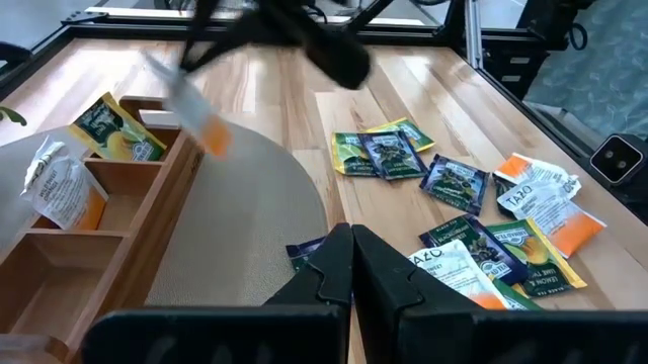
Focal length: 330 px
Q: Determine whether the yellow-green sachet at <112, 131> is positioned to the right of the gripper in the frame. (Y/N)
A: N
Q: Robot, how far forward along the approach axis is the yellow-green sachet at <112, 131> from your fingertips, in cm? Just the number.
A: 20.2
